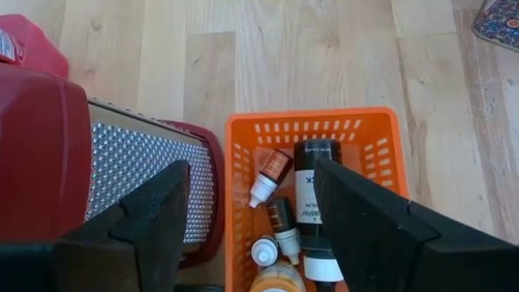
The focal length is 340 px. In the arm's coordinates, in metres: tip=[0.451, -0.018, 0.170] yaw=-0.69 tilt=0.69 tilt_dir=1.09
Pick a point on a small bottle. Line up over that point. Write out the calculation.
Small bottle: at (274, 170)
Spot straight below the gripper: (268, 202)
Error right in the image: about 0.007 m
Error up in the image: about 0.024 m
Image right, in the arm's axes = (cos(yaw), sin(yaw)) = (cos(-0.69), sin(-0.69)) = (0.771, -0.637)
Image up, in the arm's axes = (-sin(yaw), cos(yaw)) = (0.637, 0.771)
Move = error right * image right + error up * image up = 0.007 * (0.771, -0.637) + 0.024 * (0.637, 0.771) = (0.021, 0.014) m
New position = tip + move = (0.451, -0.018) + (0.021, 0.014) = (0.472, -0.004) m
Distance to move = sqrt(0.021^2 + 0.014^2) = 0.025 m
Lined up before the move (within 0.02 m)? 0.025 >= 0.02, so no
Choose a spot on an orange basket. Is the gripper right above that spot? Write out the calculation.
Orange basket: at (364, 127)
Spot straight below the gripper: (268, 202)
Error right in the image: about 0.071 m
Error up in the image: about 0.049 m
Image right, in the arm's axes = (cos(yaw), sin(yaw)) = (cos(-0.69), sin(-0.69)) = (0.771, -0.637)
Image up, in the arm's axes = (-sin(yaw), cos(yaw)) = (0.637, 0.771)
Move = error right * image right + error up * image up = 0.071 * (0.771, -0.637) + 0.049 * (0.637, 0.771) = (0.086, -0.007) m
New position = tip + move = (0.451, -0.018) + (0.086, -0.007) = (0.537, -0.025) m
Distance to move = sqrt(0.086^2 + (-0.007)^2) = 0.086 m
Lined up (within 0.02 m)? 0.086 >= 0.02, so no
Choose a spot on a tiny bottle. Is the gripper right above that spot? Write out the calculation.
Tiny bottle: at (265, 246)
Spot straight below the gripper: (268, 202)
Error right in the image: about -0.002 m
Error up in the image: about -0.030 m
Image right, in the arm's axes = (cos(yaw), sin(yaw)) = (cos(-0.69), sin(-0.69)) = (0.771, -0.637)
Image up, in the arm's axes = (-sin(yaw), cos(yaw)) = (0.637, 0.771)
Move = error right * image right + error up * image up = -0.002 * (0.771, -0.637) + (-0.030) * (0.637, 0.771) = (-0.021, -0.022) m
New position = tip + move = (0.451, -0.018) + (-0.021, -0.022) = (0.430, -0.040) m
Distance to move = sqrt((-0.021)^2 + (-0.022)^2) = 0.030 m
Lined up (within 0.02 m)? 0.030 >= 0.02, so no
